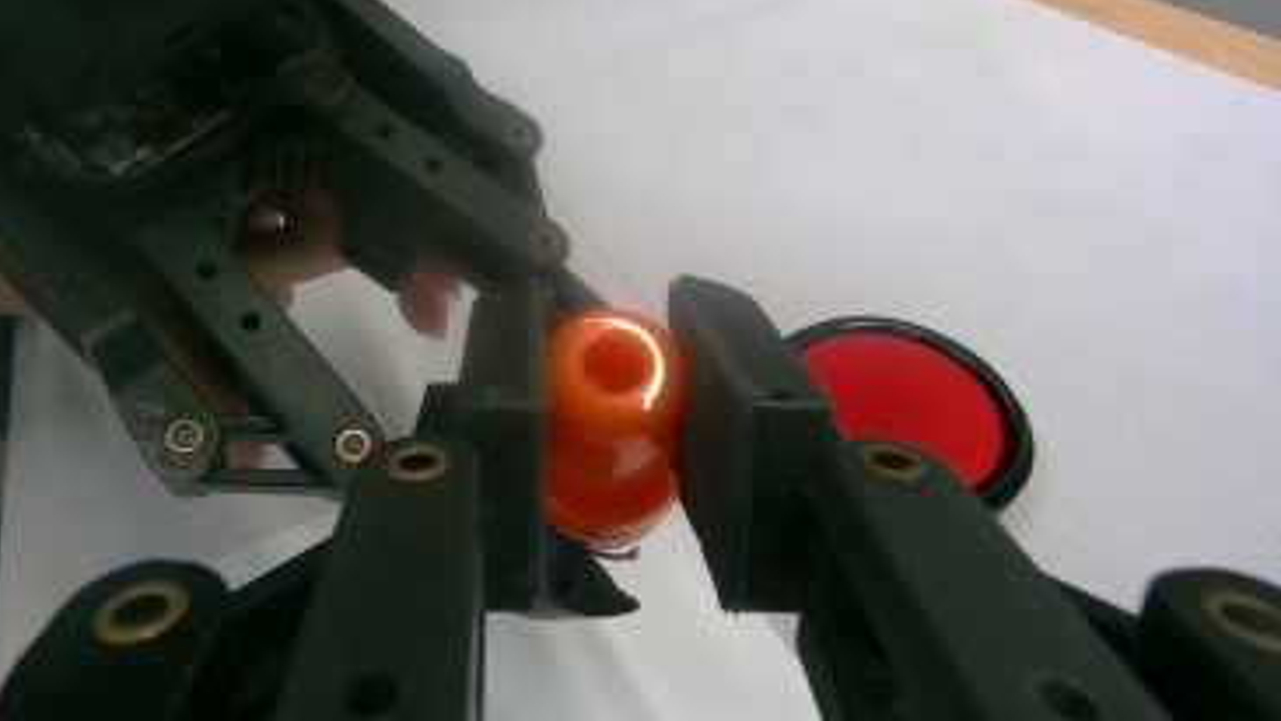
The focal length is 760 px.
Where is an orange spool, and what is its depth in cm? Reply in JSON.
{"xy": [617, 372], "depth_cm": 9.5}
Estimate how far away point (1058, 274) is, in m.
0.251
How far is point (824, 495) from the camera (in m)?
0.071
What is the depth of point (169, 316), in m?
0.111
